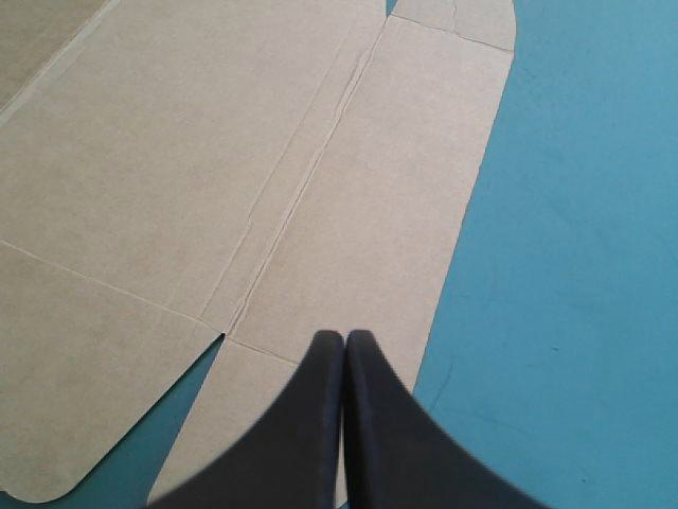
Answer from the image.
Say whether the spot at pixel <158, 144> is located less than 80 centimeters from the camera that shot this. Yes
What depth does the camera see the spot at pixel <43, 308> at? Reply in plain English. 27.0 centimeters from the camera.
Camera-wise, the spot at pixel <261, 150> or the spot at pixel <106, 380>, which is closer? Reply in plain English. The spot at pixel <106, 380> is closer to the camera.
